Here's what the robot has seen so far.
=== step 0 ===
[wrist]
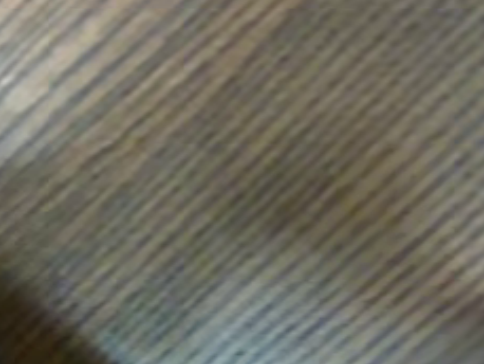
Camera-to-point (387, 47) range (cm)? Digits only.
9.9
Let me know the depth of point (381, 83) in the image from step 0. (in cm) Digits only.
10.0
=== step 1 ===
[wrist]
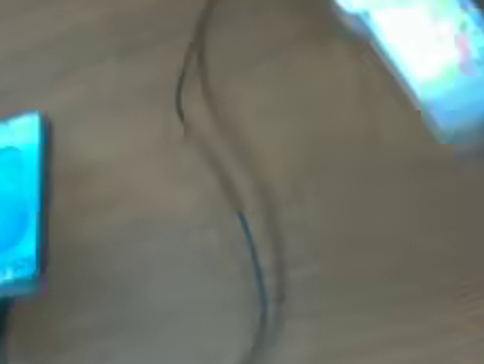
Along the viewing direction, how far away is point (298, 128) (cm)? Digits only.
50.1
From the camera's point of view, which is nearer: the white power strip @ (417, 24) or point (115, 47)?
white power strip @ (417, 24)
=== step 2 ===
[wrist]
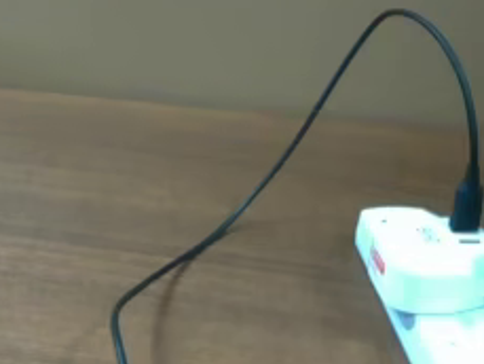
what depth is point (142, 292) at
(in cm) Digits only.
40.4
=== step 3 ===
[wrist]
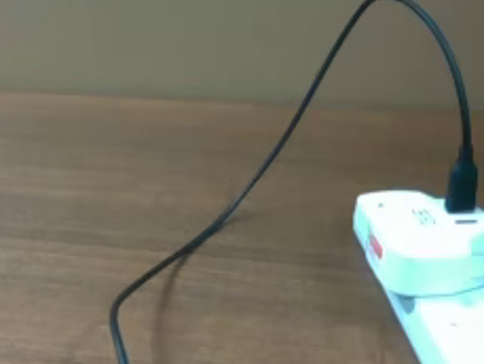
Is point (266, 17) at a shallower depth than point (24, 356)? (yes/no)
No.
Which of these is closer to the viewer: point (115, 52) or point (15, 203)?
point (15, 203)
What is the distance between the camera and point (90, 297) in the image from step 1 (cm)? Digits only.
48.5
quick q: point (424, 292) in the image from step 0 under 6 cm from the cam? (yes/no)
No.
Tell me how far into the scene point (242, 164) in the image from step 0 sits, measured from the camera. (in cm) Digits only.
10.4
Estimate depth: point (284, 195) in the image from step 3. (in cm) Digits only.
50.0
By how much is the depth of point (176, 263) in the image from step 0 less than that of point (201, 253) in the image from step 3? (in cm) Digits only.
32.8
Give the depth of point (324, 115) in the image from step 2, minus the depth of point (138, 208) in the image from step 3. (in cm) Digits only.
17.6
